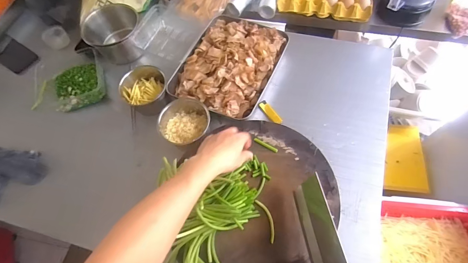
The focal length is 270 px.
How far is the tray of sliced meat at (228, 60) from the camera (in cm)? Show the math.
Edge pixels: (258, 22), (212, 112)
True size ≈ 26.9 cm
Size in pixels = √((258 − 212)² + (112 − 22)²) = 101 px
Distance = focal length × true size / size in pixels = 270 × 26.9 / 101 = 71.9 cm
